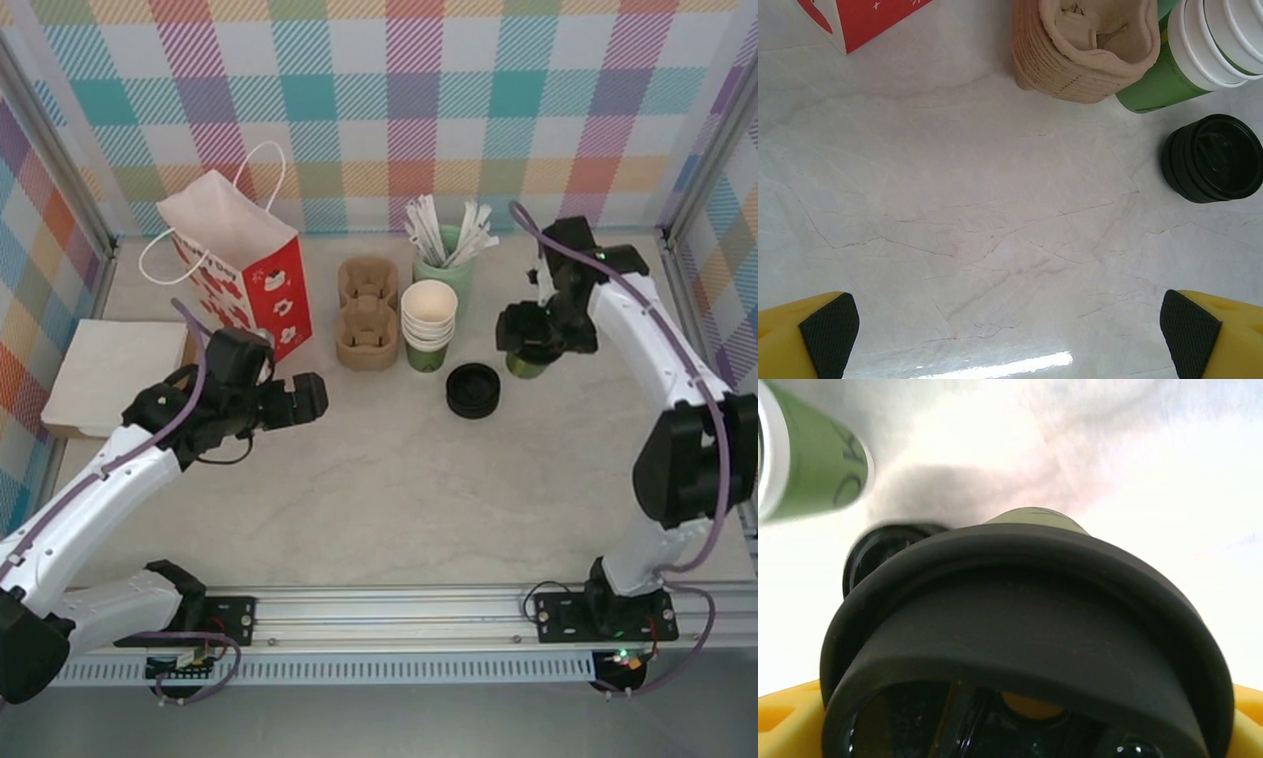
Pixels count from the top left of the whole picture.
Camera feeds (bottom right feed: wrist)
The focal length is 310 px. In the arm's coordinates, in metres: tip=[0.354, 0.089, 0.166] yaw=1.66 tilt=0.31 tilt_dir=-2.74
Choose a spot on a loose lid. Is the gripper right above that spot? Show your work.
Loose lid: at (876, 549)
Going straight down, the gripper lands at: (1029, 581)
Gap right in the picture: about -0.099 m
Gap up in the picture: about 0.031 m
Picture right, in the arm's axes = (cos(yaw), sin(yaw)) = (cos(1.66), sin(1.66)) = (-0.089, 0.996)
Picture up, in the arm's axes = (-sin(yaw), cos(yaw)) = (-0.996, -0.089)
Move = gap right * picture right + gap up * picture up = -0.099 * (-0.089, 0.996) + 0.031 * (-0.996, -0.089) = (-0.022, -0.101) m
New position = tip + move = (0.354, 0.089) + (-0.022, -0.101) = (0.332, -0.012) m
Distance to move = sqrt((-0.022)^2 + (-0.101)^2) = 0.103 m
Lined up (within 0.02 m)? 0.103 >= 0.02, so no
